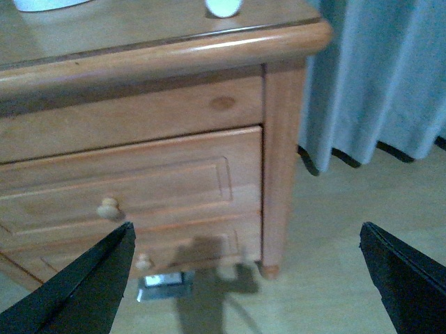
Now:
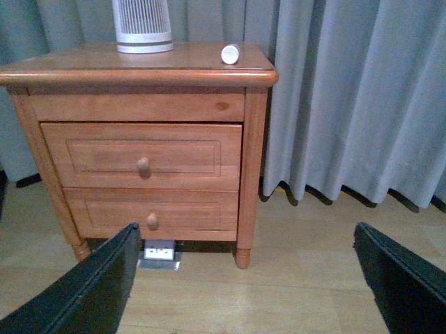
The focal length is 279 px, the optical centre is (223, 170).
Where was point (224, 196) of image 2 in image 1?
[240, 221]
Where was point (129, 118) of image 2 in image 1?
[60, 149]
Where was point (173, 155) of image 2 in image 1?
[153, 187]
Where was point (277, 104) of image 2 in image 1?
hidden
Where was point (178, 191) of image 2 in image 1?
[171, 227]
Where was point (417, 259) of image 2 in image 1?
on the gripper
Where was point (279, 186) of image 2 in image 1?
hidden
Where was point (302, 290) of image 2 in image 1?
[350, 299]
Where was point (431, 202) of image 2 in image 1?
out of view
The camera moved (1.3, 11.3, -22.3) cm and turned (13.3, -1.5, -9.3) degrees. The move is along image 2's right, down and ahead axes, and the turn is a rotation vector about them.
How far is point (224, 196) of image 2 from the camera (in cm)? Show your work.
In image 1: (240, 221)
Lens distortion: small
Without the rotation = (240, 221) rotated by (-13.3, 1.5, 9.3) degrees = (234, 295)
Disparity in y = 295 − 196 = 99 px
Pixels from centre = 295 − 170 = 125 px
Depth = (focal length × move down − pixels from centre × move ahead) ÷ disparity = (279 × 11.3 − 125 × (-22.3)) ÷ 99 = (3152.7 − (-2787.5)) ÷ 99 = 5940.2 ÷ 99 = 60.0 cm
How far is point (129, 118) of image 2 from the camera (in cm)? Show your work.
In image 1: (60, 149)
Lens distortion: small
Without the rotation = (60, 149) rotated by (-13.3, 1.5, 9.3) degrees = (70, 188)
Disparity in y = 188 − 118 = 70 px
Pixels from centre = 188 − 170 = 18 px
Depth = (focal length × move down − pixels from centre × move ahead) ÷ disparity = (279 × 11.3 − 18 × (-22.3)) ÷ 70 = (3152.7 − (-401.4)) ÷ 70 = 3554.1 ÷ 70 = 50.8 cm
